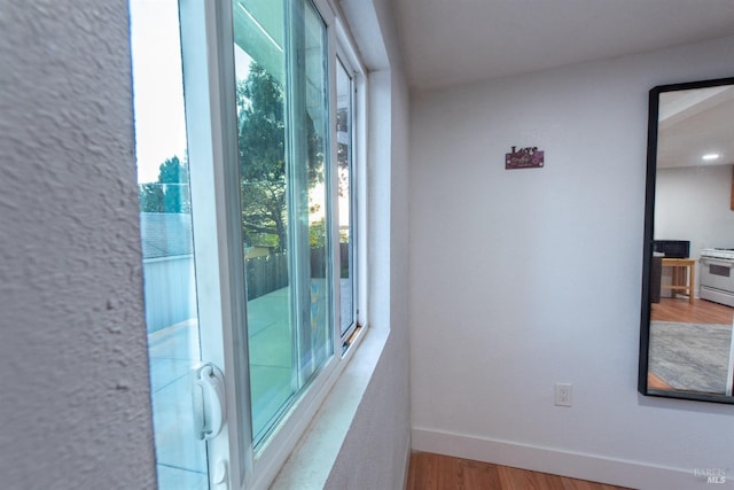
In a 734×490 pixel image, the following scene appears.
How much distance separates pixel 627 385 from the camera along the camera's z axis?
1.63 meters

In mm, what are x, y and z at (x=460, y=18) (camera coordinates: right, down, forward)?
(361, -871, 1217)

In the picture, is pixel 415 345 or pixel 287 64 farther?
pixel 415 345

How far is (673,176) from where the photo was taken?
1.50m

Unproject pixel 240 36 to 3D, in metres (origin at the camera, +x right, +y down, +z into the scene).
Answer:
(-0.20, -0.32, 0.49)

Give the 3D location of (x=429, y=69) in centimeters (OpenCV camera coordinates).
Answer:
(31, -88, 158)

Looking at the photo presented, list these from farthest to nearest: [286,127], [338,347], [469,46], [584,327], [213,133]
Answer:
[584,327] > [469,46] > [338,347] > [286,127] > [213,133]

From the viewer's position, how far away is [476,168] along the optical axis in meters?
1.75

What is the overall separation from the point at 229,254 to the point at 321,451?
0.41 m

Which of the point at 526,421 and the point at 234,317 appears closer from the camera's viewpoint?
the point at 234,317

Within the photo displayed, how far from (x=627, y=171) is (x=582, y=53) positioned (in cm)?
61

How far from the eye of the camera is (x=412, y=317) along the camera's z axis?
1.91m

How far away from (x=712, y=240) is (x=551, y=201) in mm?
726

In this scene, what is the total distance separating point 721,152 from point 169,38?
218 cm

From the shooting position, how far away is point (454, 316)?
1842 mm

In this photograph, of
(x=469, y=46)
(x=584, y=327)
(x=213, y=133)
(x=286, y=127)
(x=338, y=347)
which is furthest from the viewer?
(x=584, y=327)

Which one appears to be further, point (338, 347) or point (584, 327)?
point (584, 327)

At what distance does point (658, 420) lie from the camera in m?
1.60

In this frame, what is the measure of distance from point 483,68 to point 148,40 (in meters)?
1.64

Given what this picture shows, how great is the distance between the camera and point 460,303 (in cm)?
183

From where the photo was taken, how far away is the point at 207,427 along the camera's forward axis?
418 mm

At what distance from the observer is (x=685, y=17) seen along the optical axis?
1.28 m

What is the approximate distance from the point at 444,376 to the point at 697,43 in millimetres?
2066
